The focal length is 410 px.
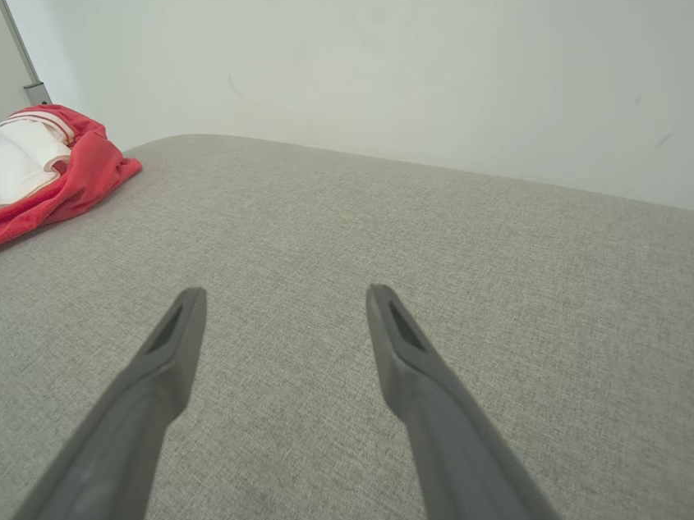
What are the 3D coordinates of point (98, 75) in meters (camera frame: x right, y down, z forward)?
(-0.546, -0.410, 0.853)

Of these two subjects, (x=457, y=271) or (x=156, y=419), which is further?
(x=457, y=271)

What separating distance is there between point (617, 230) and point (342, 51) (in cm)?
43.1

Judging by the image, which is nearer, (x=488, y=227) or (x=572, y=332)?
(x=572, y=332)

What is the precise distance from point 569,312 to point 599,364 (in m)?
0.032

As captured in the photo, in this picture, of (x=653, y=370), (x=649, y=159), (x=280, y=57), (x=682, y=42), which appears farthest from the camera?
(x=280, y=57)

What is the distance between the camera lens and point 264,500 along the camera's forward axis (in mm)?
138

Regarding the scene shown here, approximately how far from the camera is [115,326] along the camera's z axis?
0.712ft

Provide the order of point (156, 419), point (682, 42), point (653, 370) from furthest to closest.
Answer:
point (682, 42)
point (653, 370)
point (156, 419)

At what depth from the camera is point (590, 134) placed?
463mm

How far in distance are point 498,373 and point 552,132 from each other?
0.395 meters

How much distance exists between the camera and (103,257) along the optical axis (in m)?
0.278

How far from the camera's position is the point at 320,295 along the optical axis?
0.220 meters

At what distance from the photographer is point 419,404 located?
0.257 feet

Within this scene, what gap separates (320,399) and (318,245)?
0.377 feet

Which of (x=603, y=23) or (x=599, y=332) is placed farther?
(x=603, y=23)

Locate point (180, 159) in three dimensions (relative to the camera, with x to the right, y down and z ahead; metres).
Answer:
(-0.186, -0.113, 0.440)

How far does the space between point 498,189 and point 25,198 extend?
0.396 meters

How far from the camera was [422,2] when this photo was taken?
0.487m

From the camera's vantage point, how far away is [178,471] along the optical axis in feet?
0.488

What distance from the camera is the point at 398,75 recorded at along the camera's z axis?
0.535 metres

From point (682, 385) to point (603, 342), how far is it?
3.0cm

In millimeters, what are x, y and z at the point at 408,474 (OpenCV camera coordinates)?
(22, 77, 141)
